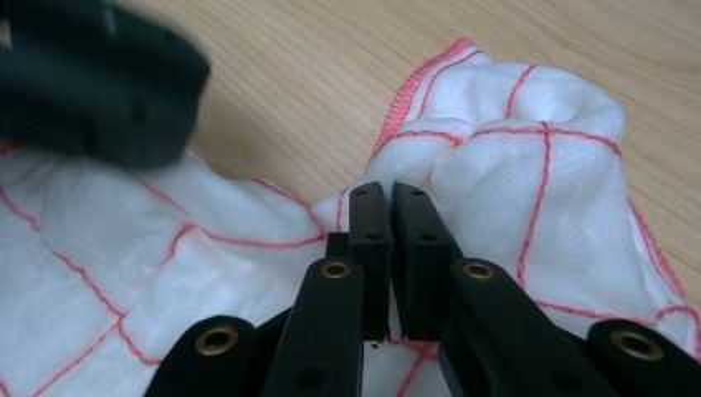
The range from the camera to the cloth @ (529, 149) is 4.3 in.
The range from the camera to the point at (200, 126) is 6.3 in.
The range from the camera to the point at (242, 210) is 4.3 in.
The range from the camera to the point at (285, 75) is 6.8 in.
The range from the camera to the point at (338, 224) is 4.7 in.
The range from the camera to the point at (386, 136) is 5.9 in.
